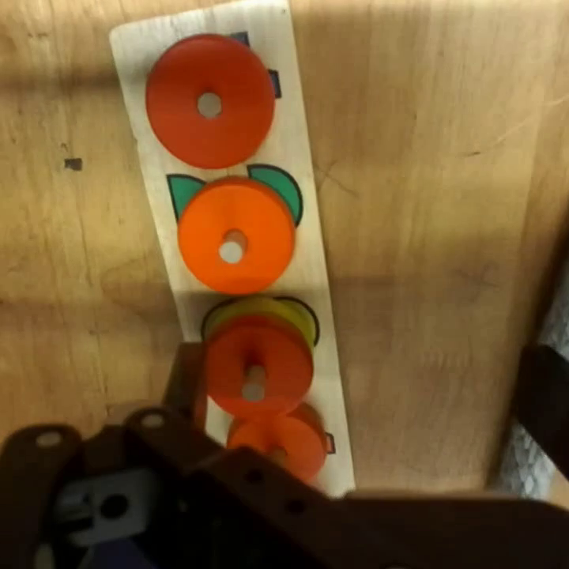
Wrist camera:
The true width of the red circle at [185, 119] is 3.6 cm.
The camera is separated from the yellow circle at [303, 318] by 19.4 cm.
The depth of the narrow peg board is 19.7 cm.
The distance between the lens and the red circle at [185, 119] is 16.3 cm.
